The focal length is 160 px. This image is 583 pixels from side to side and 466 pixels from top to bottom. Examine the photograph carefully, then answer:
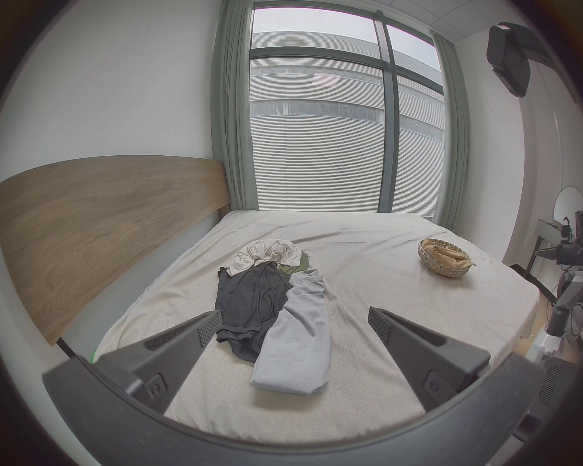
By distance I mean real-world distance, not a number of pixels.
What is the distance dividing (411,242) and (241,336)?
3.282ft

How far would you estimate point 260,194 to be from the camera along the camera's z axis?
1.504m

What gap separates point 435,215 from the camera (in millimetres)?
1442

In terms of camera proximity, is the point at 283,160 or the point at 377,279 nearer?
the point at 377,279

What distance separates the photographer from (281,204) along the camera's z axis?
1.543 metres

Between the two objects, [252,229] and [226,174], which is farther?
[226,174]

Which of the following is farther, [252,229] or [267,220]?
[267,220]

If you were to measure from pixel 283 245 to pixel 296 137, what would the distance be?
1.164 metres

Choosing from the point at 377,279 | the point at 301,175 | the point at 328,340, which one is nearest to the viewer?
the point at 328,340

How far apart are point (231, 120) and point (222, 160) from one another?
0.348 m

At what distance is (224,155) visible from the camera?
1221 millimetres

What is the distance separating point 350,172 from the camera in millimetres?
1461

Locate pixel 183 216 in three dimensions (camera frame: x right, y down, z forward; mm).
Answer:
(-577, -91, 738)

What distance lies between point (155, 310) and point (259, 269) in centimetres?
36.8

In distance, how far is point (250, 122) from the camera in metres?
1.153

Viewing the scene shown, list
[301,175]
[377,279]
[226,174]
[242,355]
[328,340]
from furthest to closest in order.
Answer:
[301,175] > [226,174] > [377,279] > [328,340] > [242,355]

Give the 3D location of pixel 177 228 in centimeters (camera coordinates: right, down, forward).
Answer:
(-57.2, -2.2, 68.3)

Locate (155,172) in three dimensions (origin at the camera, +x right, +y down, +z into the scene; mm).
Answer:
(-597, -267, 529)

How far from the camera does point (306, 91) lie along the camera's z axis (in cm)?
117.2

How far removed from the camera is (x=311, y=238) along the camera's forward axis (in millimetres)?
857

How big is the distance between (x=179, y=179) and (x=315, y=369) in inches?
37.94

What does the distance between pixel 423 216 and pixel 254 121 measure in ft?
6.872

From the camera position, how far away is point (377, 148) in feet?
4.519
